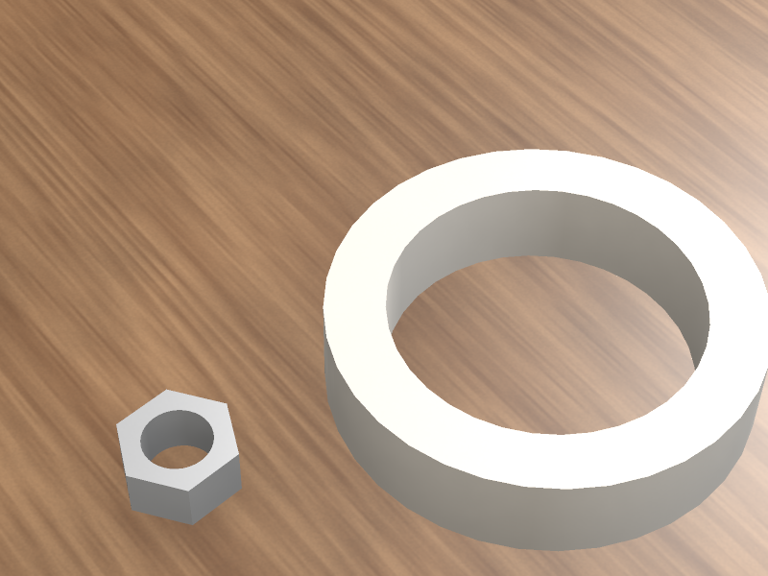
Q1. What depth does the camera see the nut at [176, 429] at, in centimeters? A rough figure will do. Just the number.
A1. 42

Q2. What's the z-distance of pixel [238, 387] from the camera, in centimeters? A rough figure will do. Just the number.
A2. 44

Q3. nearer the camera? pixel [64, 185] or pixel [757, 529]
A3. pixel [757, 529]

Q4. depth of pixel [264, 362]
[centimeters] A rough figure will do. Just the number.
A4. 45

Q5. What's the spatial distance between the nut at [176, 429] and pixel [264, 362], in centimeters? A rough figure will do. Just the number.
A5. 3

